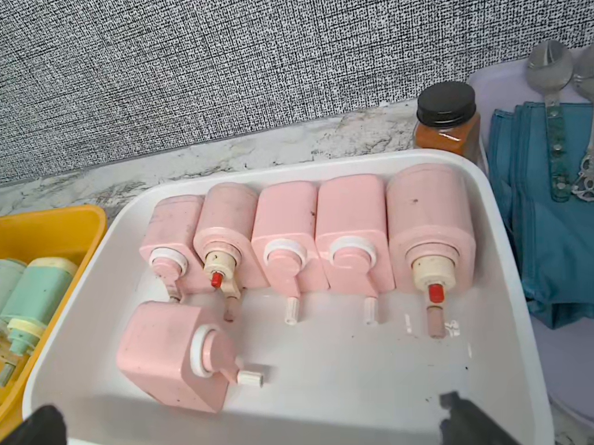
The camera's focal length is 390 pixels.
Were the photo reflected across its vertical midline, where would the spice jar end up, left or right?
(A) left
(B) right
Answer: A
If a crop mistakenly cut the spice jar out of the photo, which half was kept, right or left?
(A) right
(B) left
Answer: B
